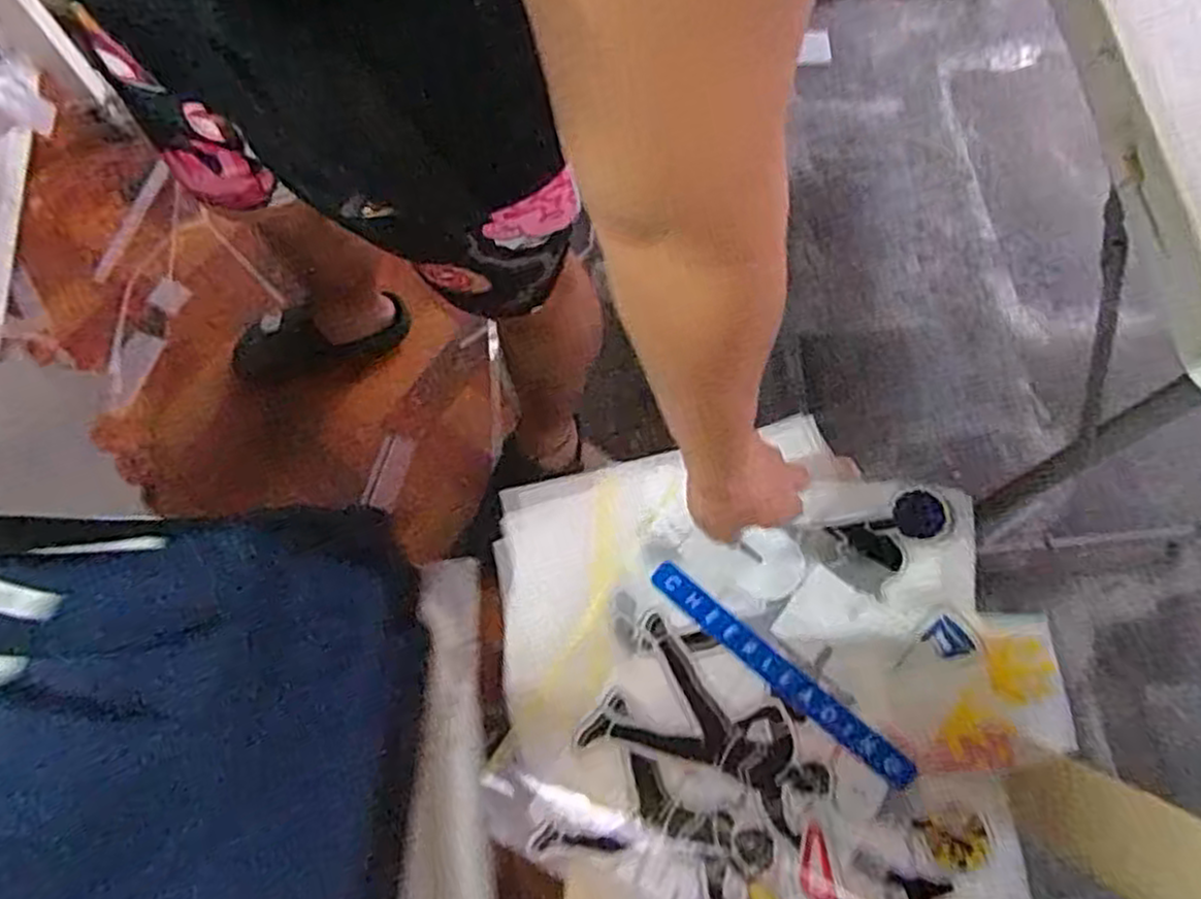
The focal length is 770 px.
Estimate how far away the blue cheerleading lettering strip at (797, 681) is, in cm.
67.0
